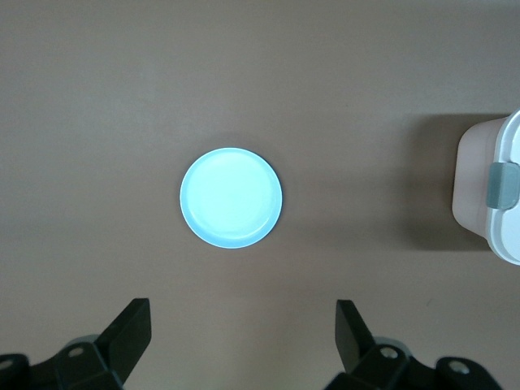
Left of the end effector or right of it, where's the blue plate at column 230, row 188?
left

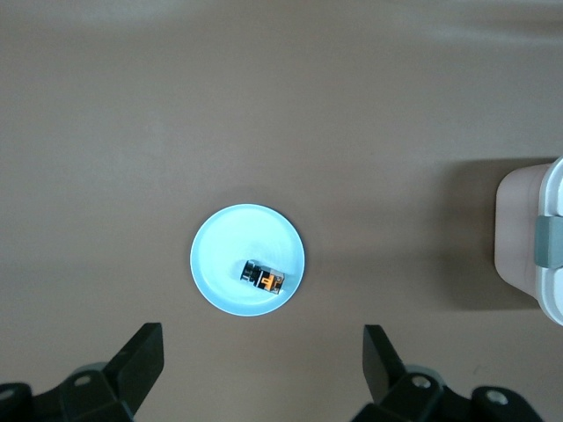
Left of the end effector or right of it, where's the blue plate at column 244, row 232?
left

